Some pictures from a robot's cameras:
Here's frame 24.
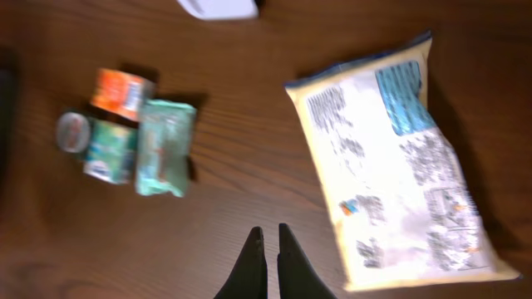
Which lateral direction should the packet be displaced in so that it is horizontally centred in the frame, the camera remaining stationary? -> Left
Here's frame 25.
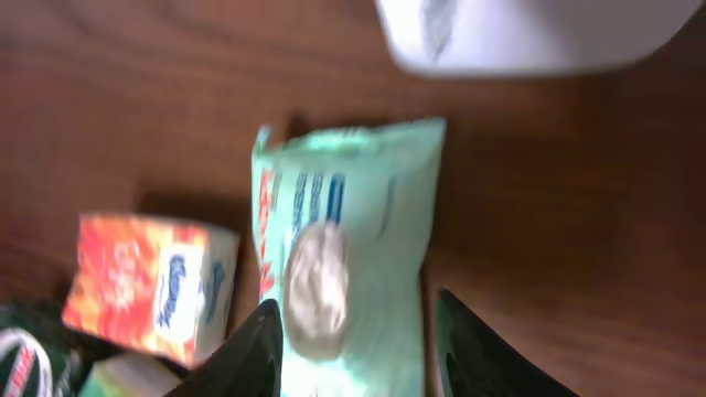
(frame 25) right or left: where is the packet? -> Left
